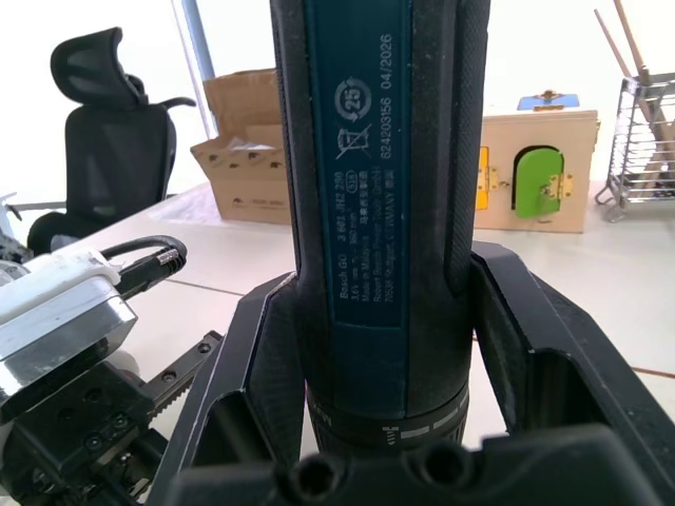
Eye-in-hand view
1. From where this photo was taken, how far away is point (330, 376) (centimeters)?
Approx. 8.5 centimetres
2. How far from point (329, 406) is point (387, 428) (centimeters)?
Approx. 1.3 centimetres
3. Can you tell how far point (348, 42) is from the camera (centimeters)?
Approx. 6.1 centimetres
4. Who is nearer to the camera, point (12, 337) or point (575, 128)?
Point (12, 337)
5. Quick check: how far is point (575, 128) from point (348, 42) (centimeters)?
Approx. 39.9 centimetres
